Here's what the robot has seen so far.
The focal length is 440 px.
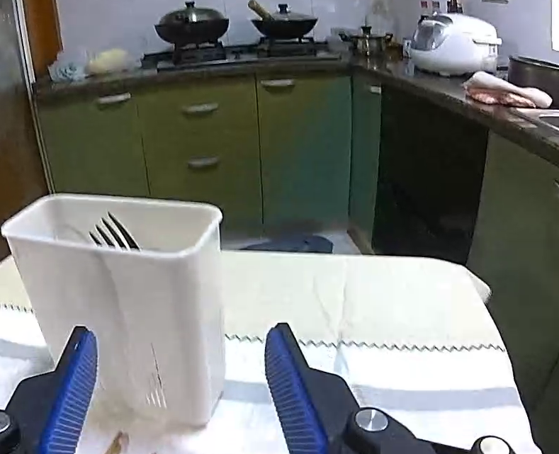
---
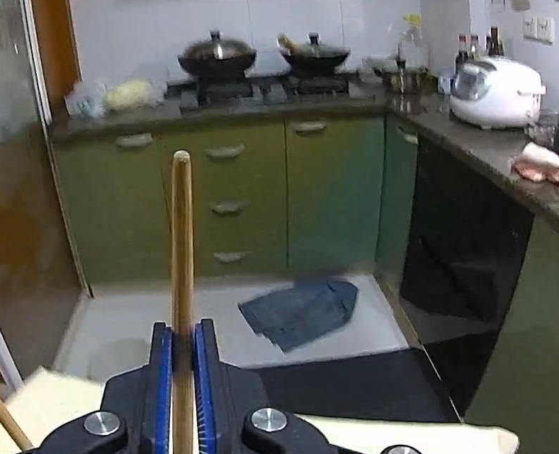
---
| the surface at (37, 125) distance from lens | 1.41 m |
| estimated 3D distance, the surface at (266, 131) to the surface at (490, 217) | 0.87 m |
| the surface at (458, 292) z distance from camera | 1.22 m |
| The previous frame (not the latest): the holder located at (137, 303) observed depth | 0.24 m |
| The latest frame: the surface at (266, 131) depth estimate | 1.58 m |
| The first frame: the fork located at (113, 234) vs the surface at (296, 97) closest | the fork located at (113, 234) |
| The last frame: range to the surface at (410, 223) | 1.52 m |
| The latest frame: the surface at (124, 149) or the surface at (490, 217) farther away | the surface at (124, 149) |
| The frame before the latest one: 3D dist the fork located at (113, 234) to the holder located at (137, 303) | 0.07 m |
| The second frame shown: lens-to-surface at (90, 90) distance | 1.63 m |
